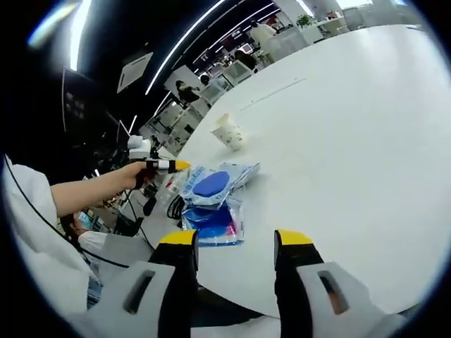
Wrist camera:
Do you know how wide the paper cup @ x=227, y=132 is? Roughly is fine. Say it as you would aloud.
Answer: Two inches.
